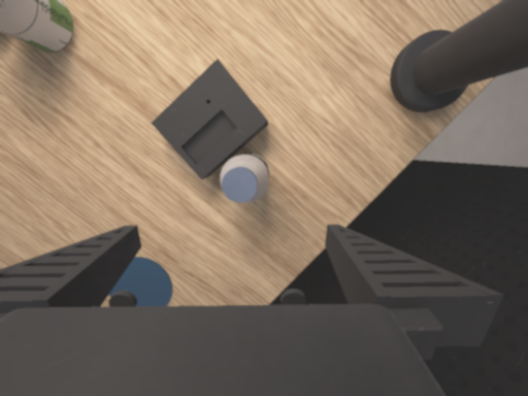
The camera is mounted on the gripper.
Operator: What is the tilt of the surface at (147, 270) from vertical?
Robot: Around 90°.
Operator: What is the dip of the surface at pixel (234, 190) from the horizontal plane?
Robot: Around 0°.
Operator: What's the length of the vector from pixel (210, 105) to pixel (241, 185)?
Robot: Around 5.1 inches.
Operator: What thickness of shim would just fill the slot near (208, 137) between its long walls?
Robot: Around 1.1 inches.
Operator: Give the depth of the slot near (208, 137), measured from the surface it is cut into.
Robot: Around 0.3 inches.
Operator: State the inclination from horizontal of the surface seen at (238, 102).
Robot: Around 0°.
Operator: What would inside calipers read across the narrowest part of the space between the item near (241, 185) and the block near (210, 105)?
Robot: Around 0.3 inches.
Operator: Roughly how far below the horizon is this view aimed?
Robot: Around 79°.
